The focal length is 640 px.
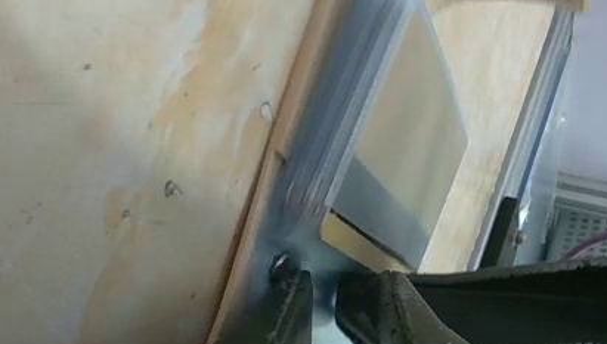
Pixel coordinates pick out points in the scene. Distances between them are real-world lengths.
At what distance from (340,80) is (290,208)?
32mm

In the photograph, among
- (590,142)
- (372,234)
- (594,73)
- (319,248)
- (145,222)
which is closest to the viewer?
(145,222)

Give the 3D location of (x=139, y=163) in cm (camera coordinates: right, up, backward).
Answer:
(-2.5, 0.1, -9.8)

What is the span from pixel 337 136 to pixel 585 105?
575 millimetres

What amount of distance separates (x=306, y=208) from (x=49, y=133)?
0.064 meters

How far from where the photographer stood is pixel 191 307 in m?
0.118

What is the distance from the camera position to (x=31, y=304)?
0.279ft

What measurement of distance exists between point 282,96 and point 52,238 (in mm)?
60

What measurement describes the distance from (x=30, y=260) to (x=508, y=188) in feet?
1.249

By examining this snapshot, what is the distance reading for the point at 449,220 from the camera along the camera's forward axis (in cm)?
29.9

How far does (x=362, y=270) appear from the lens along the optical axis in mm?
169

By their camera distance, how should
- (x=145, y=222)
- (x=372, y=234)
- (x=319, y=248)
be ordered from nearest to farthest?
(x=145, y=222) → (x=319, y=248) → (x=372, y=234)

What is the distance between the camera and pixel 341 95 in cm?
14.3

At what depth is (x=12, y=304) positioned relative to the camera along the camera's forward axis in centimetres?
8.2

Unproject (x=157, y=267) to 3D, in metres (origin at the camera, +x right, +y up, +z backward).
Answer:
(-0.024, -0.016, -0.107)

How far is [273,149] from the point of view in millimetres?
133

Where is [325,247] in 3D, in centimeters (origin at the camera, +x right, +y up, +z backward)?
(0.5, -1.8, -14.8)

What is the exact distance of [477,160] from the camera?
326mm

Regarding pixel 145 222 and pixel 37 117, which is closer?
pixel 37 117

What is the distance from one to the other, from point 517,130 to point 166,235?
1.207ft

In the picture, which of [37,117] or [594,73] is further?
[594,73]

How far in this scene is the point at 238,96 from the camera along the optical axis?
0.118 meters

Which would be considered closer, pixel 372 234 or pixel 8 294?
pixel 8 294
